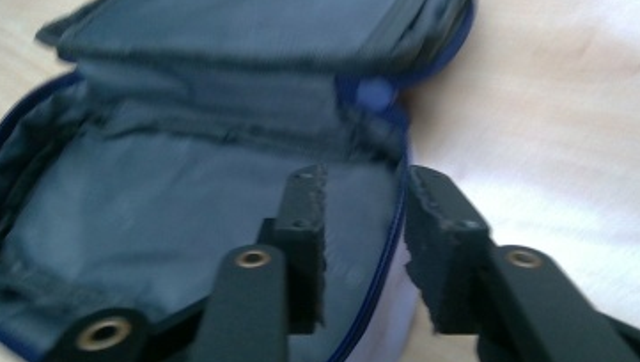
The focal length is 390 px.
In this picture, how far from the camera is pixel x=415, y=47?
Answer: Approx. 160 millimetres
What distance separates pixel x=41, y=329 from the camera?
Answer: Approx. 200 millimetres
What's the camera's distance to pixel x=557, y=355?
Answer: Approx. 49 millimetres
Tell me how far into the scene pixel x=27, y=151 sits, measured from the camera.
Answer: Approx. 257 millimetres
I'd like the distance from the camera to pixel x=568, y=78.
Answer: Approx. 155 millimetres
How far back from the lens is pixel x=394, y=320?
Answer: Approx. 142 millimetres
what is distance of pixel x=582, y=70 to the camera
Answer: Approx. 154 millimetres
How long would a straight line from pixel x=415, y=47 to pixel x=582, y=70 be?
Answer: Approx. 69 millimetres
